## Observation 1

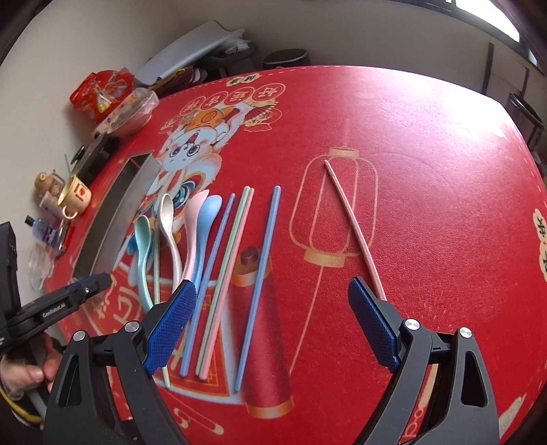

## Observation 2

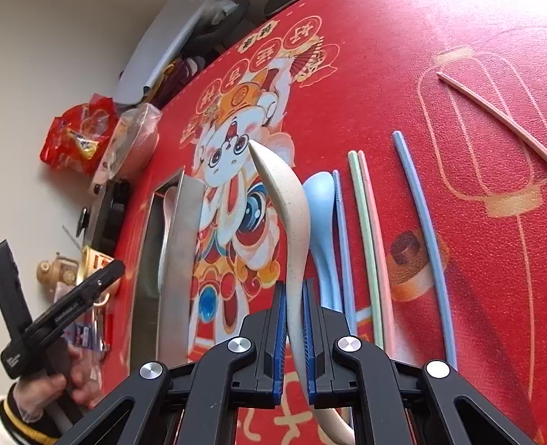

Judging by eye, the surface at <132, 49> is 96 centimeters from the camera.
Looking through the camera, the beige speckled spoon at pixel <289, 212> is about 12 centimeters away.
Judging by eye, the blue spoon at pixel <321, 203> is 20 centimeters from the camera.
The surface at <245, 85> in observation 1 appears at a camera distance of 43 centimeters.
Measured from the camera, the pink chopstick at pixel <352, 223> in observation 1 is 20 centimeters away.
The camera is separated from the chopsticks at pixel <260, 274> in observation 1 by 20 centimeters.
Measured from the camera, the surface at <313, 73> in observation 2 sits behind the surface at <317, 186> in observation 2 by 7 centimeters.
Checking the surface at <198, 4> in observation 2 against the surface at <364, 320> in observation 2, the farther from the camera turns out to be the surface at <198, 4> in observation 2.
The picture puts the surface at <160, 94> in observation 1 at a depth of 70 centimeters.
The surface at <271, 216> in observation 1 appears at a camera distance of 23 centimeters.
